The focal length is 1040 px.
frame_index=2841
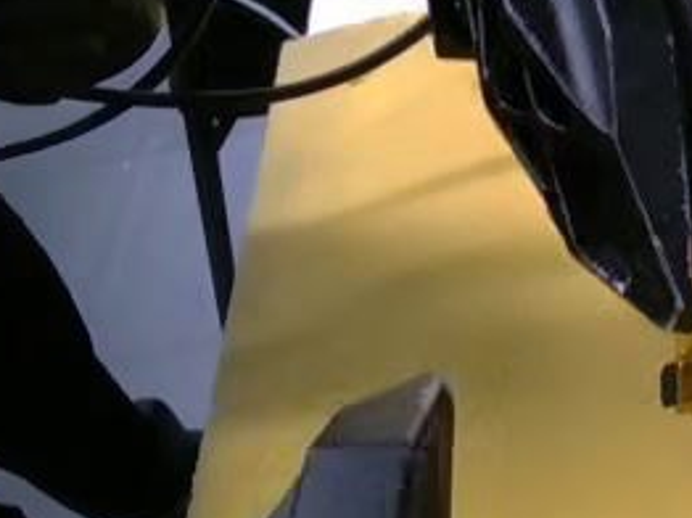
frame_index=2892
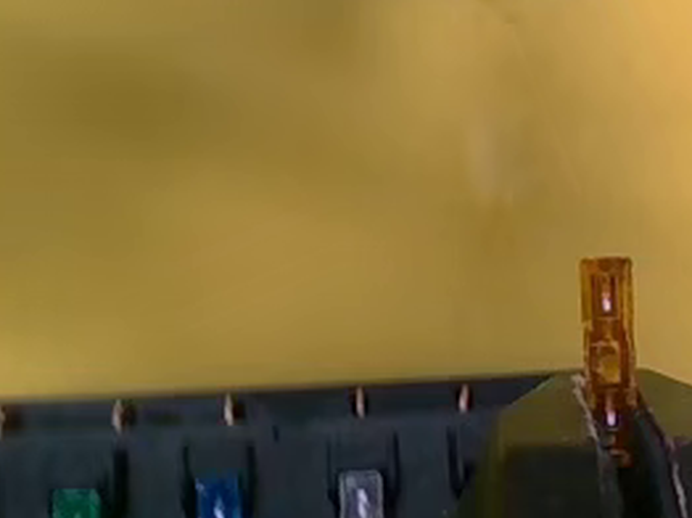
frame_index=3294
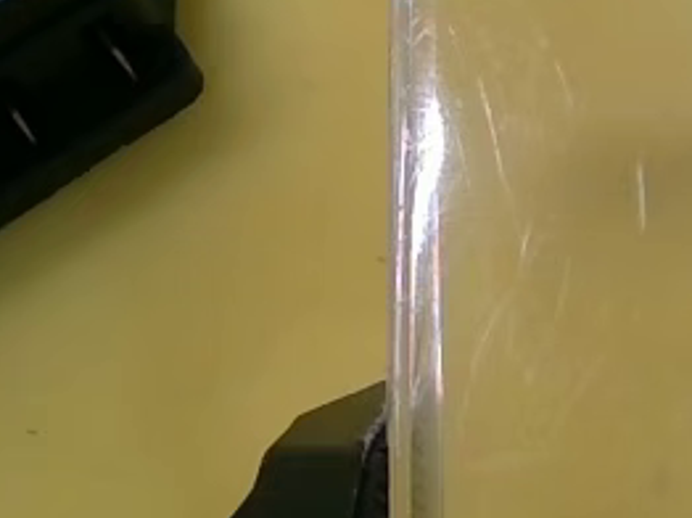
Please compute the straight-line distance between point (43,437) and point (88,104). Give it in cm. 4.5 cm
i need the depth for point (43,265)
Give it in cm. 15.2 cm
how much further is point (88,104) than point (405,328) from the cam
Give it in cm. 6.1 cm
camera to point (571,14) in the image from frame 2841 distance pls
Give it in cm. 11.5 cm
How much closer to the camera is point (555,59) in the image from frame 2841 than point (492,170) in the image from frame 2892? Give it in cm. 4.6 cm
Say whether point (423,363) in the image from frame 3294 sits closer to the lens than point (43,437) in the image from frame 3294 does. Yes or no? yes
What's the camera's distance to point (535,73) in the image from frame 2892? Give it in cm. 16.5 cm
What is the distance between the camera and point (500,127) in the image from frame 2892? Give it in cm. 16.2 cm
